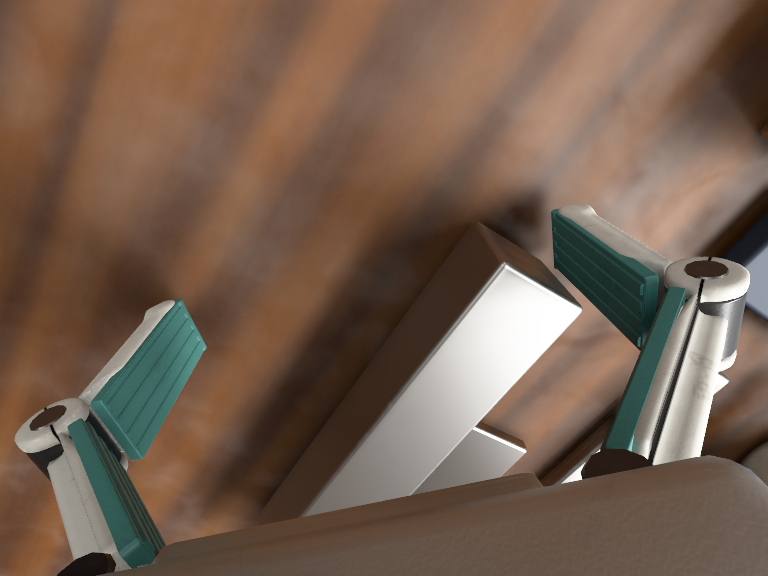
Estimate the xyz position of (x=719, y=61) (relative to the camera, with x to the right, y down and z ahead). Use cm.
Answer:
(11.6, -7.8, 15.0)

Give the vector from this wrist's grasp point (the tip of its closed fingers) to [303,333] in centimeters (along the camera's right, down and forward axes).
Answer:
(-3.0, 2.3, 2.2)

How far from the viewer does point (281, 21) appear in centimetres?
13.9

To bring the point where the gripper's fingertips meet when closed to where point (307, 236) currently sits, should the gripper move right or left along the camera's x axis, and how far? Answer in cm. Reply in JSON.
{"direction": "left", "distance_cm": 2.4}

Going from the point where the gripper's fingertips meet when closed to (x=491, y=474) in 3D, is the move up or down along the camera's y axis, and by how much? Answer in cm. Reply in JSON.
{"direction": "down", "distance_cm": 10.2}

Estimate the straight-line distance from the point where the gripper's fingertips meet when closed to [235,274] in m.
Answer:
0.055

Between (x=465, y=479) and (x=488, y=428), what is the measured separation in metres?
0.034

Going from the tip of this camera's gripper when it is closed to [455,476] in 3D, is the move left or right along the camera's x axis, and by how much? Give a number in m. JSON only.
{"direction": "right", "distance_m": 0.044}

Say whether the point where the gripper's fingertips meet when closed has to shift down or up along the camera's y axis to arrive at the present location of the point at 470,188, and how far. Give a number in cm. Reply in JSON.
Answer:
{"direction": "up", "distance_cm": 3.5}

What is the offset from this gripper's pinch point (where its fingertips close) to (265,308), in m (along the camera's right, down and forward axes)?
(-0.045, 0.011, 0.015)

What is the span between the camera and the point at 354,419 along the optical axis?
0.184 meters

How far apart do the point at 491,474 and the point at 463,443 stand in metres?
0.029

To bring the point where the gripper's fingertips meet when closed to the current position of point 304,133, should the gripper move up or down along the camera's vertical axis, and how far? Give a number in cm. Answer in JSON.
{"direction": "up", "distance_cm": 5.2}

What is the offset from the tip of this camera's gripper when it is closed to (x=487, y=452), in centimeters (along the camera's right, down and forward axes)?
(5.9, 8.7, 5.2)

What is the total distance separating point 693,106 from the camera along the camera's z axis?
157 mm

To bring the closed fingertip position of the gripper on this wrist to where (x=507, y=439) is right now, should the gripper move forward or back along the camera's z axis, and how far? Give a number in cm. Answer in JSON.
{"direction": "forward", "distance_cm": 5.1}

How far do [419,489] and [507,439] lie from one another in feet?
0.181

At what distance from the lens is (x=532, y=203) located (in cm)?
17.1

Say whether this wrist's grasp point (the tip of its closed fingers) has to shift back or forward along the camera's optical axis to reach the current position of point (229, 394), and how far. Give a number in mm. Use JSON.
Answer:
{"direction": "forward", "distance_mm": 36}

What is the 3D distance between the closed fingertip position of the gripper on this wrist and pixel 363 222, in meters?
0.023
